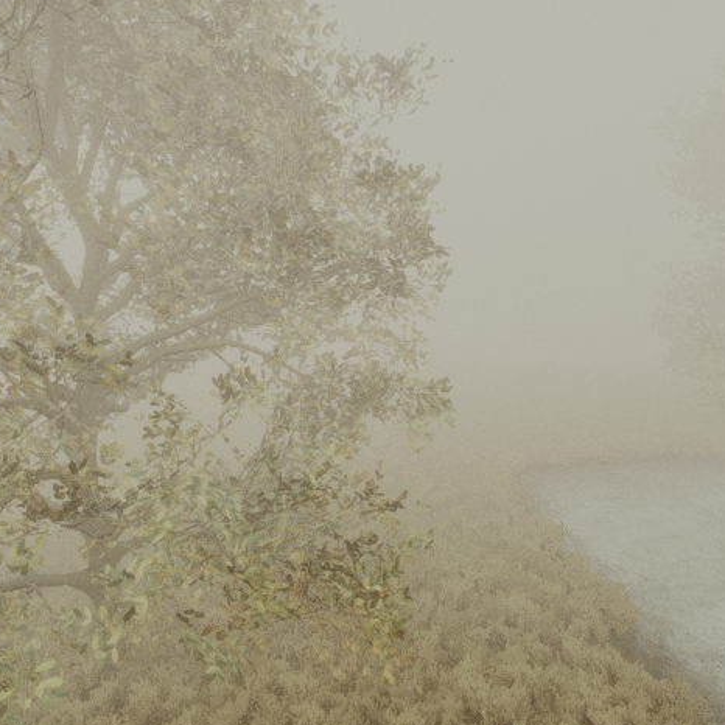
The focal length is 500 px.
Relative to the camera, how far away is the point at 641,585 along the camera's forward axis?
1159 cm

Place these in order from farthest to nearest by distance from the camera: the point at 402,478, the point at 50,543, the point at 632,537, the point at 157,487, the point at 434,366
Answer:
the point at 434,366 > the point at 402,478 > the point at 632,537 > the point at 50,543 > the point at 157,487

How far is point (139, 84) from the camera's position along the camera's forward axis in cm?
690

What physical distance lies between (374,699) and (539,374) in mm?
33822

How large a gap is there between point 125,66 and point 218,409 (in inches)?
911

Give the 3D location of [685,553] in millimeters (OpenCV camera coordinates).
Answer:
(8479, 4982, 13003)

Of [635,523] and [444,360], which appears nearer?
[635,523]

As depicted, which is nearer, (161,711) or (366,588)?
(366,588)

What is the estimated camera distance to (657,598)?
11124 mm

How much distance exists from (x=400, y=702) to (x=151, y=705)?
4011 millimetres

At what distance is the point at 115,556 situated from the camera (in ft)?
27.7

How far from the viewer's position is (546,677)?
8.41m

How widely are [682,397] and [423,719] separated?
2859 centimetres

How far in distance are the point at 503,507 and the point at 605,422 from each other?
13.6m

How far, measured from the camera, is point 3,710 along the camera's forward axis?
13.0ft

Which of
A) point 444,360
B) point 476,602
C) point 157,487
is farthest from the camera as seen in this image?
point 444,360

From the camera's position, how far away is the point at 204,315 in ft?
28.6

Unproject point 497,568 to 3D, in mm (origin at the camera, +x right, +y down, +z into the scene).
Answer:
(3094, 4701, 11456)

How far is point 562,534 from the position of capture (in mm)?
13142

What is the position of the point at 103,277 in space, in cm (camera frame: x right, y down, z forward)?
(-427, -141, 829)

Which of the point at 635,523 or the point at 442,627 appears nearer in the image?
the point at 442,627
